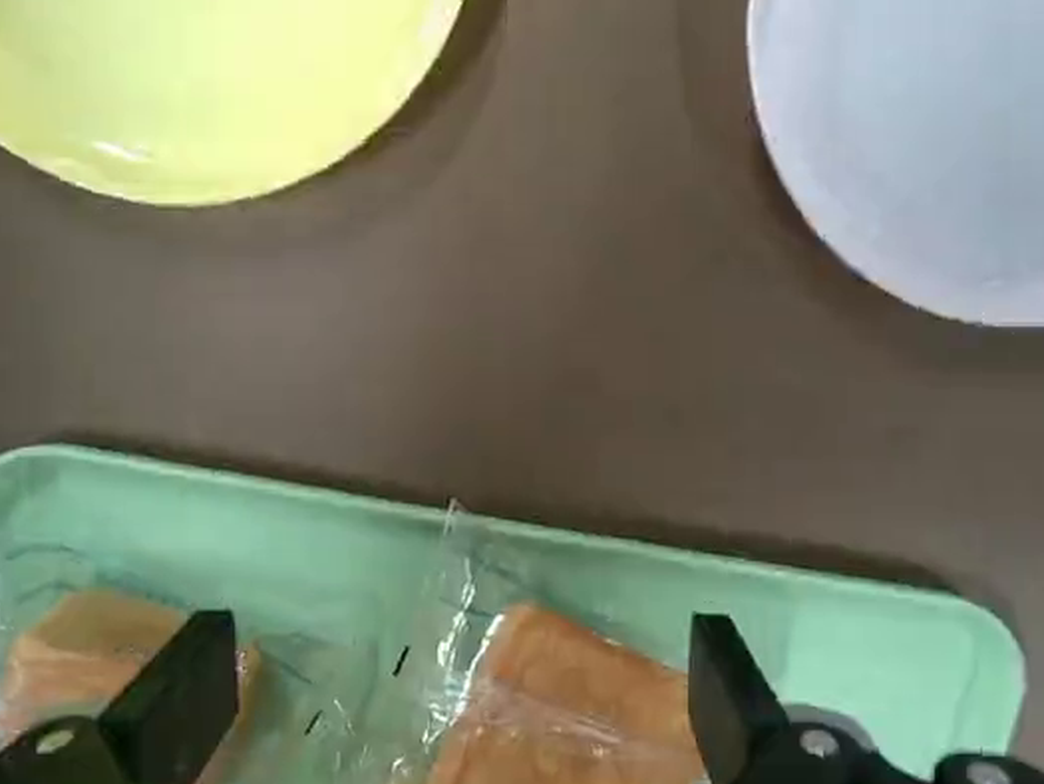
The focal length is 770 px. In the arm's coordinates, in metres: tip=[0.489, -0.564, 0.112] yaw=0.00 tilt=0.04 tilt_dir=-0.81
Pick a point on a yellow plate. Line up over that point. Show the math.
Yellow plate: pixel (168, 44)
Spot straight below the gripper: (480, 469)
Error right in the image ≈ -0.097 m
Error up in the image ≈ 0.140 m
Image right, in the arm's axes = (cos(yaw), sin(yaw)) = (cos(0.00), sin(0.00)) = (1.000, 0.000)
Image up, in the arm's axes = (-sin(yaw), cos(yaw)) = (0.000, 1.000)
Move = error right × image right + error up × image up = -0.097 × (1.000, 0.000) + 0.140 × (0.000, 1.000) = (-0.097, 0.140) m
New position = tip + move = (0.489, -0.564) + (-0.097, 0.140) = (0.392, -0.424) m
Distance to move = √((-0.097)² + 0.140²) = 0.170 m
Lined up before moving (within 0.02 m)? 0.170 ≥ 0.02, so no
